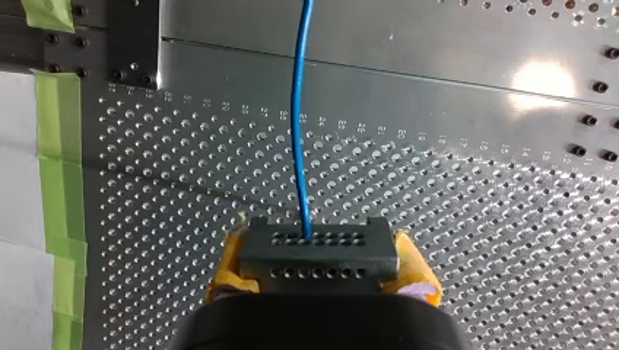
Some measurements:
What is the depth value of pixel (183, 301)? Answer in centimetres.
52.7 centimeters
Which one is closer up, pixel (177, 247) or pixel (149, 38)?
Pixel (149, 38)
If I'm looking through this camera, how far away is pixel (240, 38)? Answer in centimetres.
42.4 centimeters
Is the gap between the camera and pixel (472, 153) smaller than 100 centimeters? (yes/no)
Yes
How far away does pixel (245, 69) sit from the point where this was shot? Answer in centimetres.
43.3 centimeters
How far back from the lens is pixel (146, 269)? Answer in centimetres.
52.0 centimeters
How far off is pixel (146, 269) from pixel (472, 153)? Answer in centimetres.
38.5 centimeters
